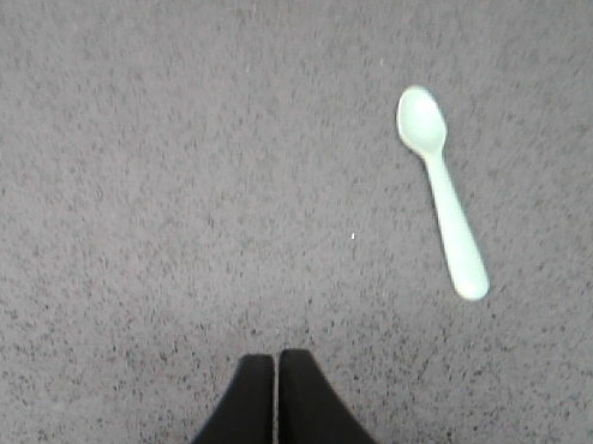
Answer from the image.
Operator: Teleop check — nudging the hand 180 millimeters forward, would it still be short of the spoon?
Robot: yes
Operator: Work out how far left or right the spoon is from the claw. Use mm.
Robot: 108 millimeters right
